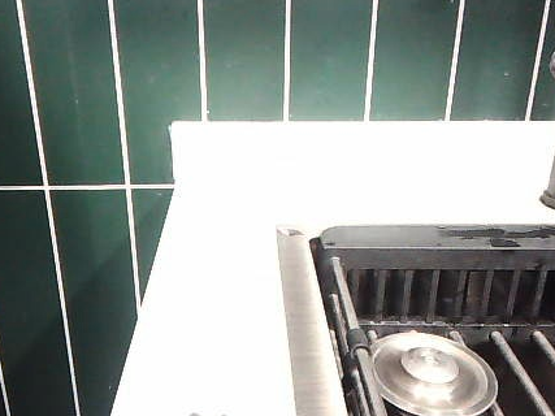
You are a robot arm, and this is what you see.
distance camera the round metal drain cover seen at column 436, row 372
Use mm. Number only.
387
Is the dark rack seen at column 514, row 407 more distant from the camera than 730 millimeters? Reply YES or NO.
NO
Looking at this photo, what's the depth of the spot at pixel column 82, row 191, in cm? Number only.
57.2
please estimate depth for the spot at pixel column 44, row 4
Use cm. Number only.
50.9
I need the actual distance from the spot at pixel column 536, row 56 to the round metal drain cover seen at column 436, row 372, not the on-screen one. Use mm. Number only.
326
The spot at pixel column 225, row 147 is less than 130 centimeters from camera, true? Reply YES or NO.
YES
